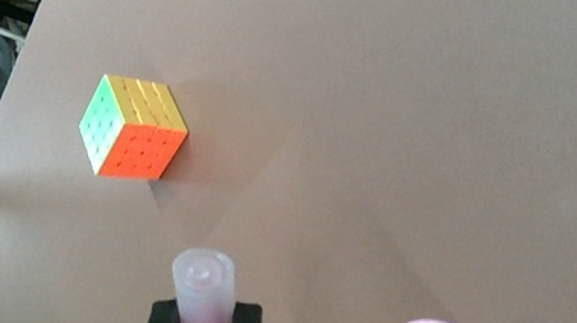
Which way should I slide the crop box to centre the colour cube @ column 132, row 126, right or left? left
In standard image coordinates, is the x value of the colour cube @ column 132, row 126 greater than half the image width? no
